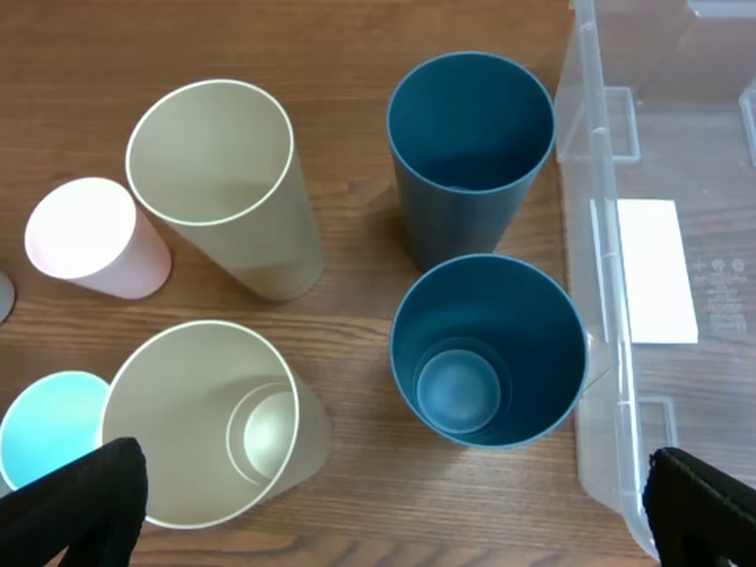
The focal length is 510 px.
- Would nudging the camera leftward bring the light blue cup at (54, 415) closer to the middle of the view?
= yes
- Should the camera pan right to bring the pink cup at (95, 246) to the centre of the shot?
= no
